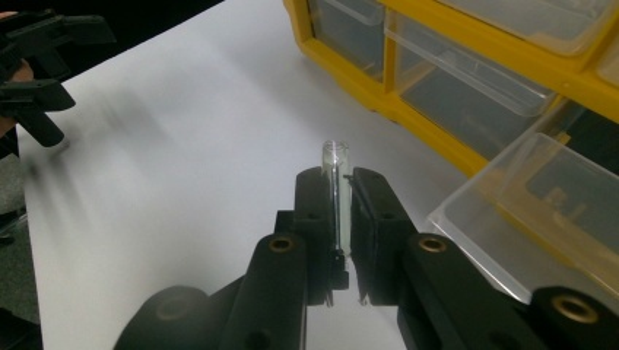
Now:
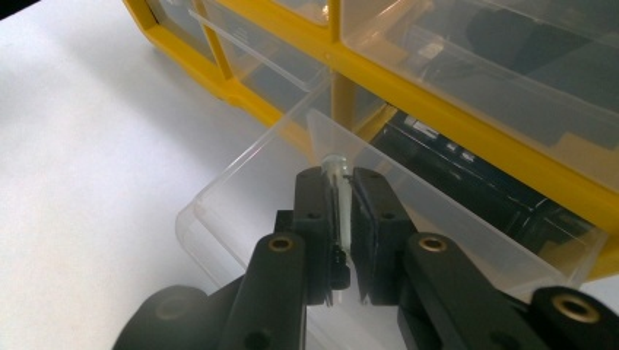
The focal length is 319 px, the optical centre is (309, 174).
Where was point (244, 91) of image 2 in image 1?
[403, 105]
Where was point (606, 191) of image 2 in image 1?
out of view
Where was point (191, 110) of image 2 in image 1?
[342, 118]
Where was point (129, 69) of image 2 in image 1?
[281, 75]
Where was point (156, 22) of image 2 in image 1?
[313, 36]
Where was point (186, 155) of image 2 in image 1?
hidden
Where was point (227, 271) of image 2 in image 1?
hidden
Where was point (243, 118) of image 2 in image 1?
[393, 131]
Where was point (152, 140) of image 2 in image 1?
[307, 142]
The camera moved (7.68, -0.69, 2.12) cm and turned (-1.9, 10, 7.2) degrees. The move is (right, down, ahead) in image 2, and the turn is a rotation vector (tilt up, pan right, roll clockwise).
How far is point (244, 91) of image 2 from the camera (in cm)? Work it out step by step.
In image 1: (403, 105)
Lens distortion: small
Without the rotation = (403, 105) rotated by (1.9, -10, -7.2) degrees = (336, 89)
Disparity in x = 336 - 244 = 92 px
Pixels from centre = 336 - 309 = 27 px
Depth = (focal length * move right - pixels from centre * move ahead) / disparity = (319 * 7.68 - 27 * 2.12) / 92 = (2449.92 - 57.24) / 92 = 2392.68 / 92 = 26.0 cm
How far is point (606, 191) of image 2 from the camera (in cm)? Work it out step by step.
In image 1: out of view, so can't triangulate
Depth ~ 9.2 cm
